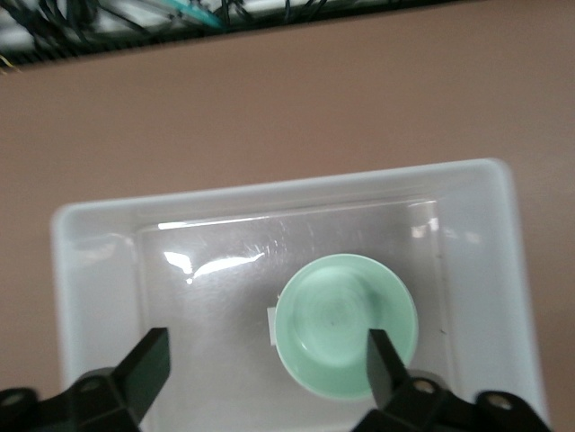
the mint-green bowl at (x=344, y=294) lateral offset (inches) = right: 2.4
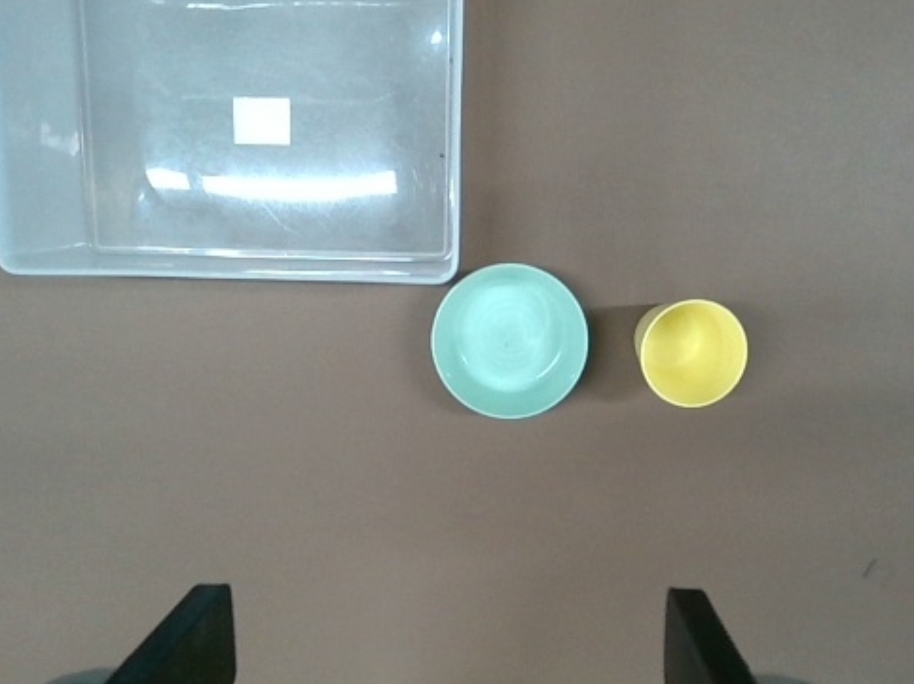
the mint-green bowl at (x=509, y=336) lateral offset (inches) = right: 0.8
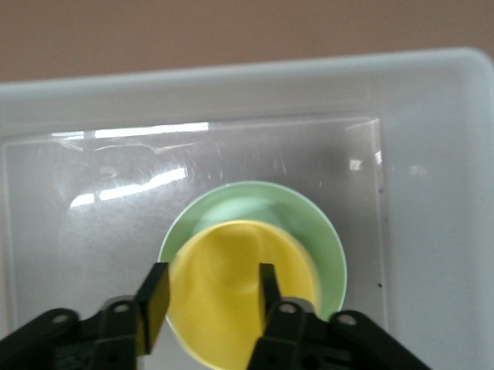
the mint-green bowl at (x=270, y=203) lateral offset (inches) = right: 1.5
